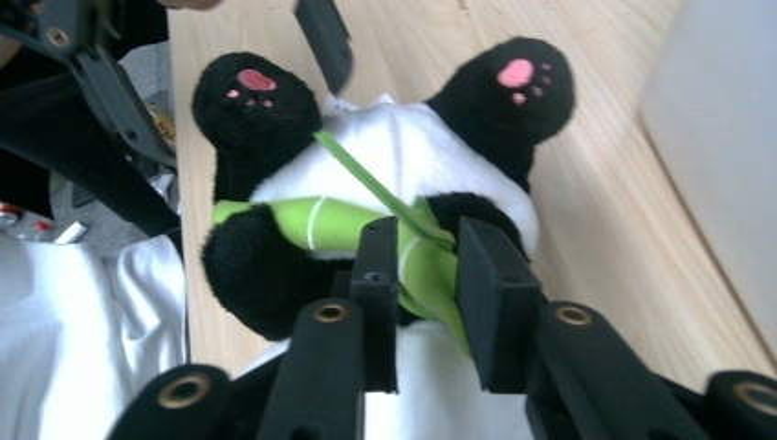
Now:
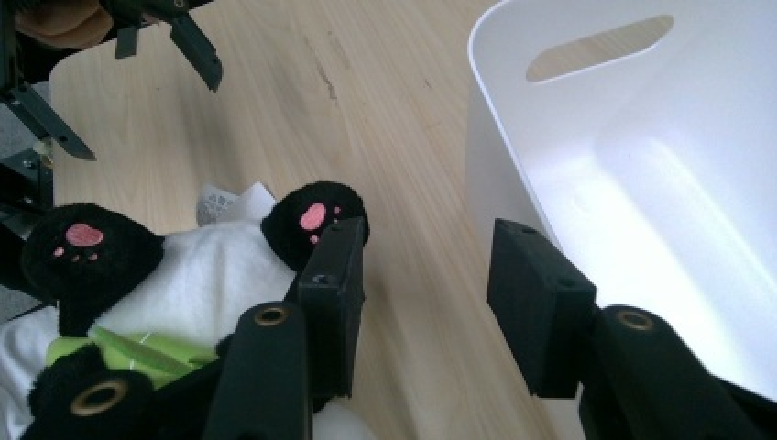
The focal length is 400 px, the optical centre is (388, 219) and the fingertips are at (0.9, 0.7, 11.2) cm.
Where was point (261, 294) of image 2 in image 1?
[445, 165]
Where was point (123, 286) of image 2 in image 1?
[287, 150]
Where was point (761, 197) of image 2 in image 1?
out of view
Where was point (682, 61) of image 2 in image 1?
out of view
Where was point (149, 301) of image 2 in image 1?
[314, 170]
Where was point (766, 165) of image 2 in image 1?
out of view
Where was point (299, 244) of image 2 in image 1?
[497, 106]
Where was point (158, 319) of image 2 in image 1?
[328, 187]
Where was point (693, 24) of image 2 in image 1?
out of view
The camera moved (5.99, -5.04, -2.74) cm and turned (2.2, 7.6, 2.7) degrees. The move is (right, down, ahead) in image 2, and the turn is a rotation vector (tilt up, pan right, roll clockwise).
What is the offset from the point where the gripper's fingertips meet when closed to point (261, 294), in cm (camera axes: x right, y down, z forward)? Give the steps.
Same point in image 1: (445, 165)
Lens distortion: small
Corrected for the turn = (445, 165) rotated by (-2.2, -7.6, -2.7) degrees = (389, 180)
Parallax in x = 389 − 261 = 128 px
Pixels from centre = 389 − 388 = 1 px
Depth = (focal length × move right − pixels from centre × move ahead) / parallax = (400 × 5.99 − 1 × (-2.74)) / 128 = (2396 − (-2.74)) / 128 = 2398.74 / 128 = 18.7 cm
Right of the camera = (x − centre x) × depth / focal length = (261 − 388) × 18.7 / 400 = -5.9 cm
Down from the camera = (y − centre y) × depth / focal length = (294 − 219) × 18.7 / 400 = 3.5 cm
Offset = (right, down, depth) − fingertips = (-5.9, 3.5, 18.7) − (0.9, 0.7, 11.2) = (-6.8, 2.8, 7.5) cm
Is that point where the fingertips would close? no
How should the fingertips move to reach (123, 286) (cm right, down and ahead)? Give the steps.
Same point in image 1: (287, 150)
Lens distortion: small
Corrected for the turn = (287, 150) rotated by (-2.2, -7.6, -2.7) degrees = (226, 169)
Parallax in y = 169 − 286 = -117 px
Pixels from centre = 169 − 219 = -50 px
Depth = (focal length × move down − pixels from centre × move ahead) / parallax = (400 × (-5.04) − (-50) × (-2.74)) / (-117) = (-2016 − 137) / (-117) = -2153 / (-117) = 18.4 cm
Right of the camera = (x − centre x) × depth / focal length = (123 − 388) × 18.4 / 400 = -12.2 cm
Down from the camera = (y − centre y) × depth / focal length = (286 − 219) × 18.4 / 400 = 3.1 cm
Offset = (right, down, depth) − fingertips = (-12.2, 3.1, 18.4) − (0.9, 0.7, 11.2) = (-13.1, 2.4, 7.2) cm
Is that point where the fingertips would close? no
